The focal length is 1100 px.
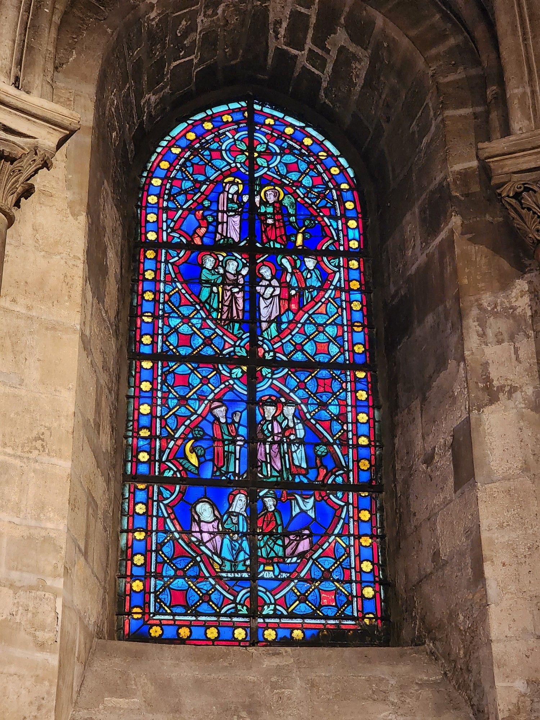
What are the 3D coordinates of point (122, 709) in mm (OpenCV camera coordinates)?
(-670, 1586, 5008)

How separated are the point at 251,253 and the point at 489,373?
1.97 metres

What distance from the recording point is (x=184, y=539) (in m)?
6.05

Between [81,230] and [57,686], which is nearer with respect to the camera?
[57,686]

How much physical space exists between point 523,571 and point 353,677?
0.97 metres

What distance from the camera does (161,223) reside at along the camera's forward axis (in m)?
7.08

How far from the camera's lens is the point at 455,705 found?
17.2 ft

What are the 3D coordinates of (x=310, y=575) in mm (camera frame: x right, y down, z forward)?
(225, 1188, 6074)

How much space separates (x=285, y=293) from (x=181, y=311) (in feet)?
2.20

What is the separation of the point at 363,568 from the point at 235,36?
11.7ft

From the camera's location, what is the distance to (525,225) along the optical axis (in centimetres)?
584

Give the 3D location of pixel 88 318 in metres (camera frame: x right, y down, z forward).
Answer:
(-0.93, -0.21, 5.66)

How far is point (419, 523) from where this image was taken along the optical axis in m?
6.01

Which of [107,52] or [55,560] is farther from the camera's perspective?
[107,52]

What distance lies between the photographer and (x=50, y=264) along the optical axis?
5.49m

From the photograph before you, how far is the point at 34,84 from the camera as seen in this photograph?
18.6 ft

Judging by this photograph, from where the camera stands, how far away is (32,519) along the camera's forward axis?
488 centimetres

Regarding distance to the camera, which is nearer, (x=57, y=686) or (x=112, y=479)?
(x=57, y=686)

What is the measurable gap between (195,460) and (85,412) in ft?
3.27

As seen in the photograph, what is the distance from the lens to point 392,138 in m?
7.07

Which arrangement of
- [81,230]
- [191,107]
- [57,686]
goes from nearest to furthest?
1. [57,686]
2. [81,230]
3. [191,107]

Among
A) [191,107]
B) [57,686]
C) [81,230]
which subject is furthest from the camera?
[191,107]

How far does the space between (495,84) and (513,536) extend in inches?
105
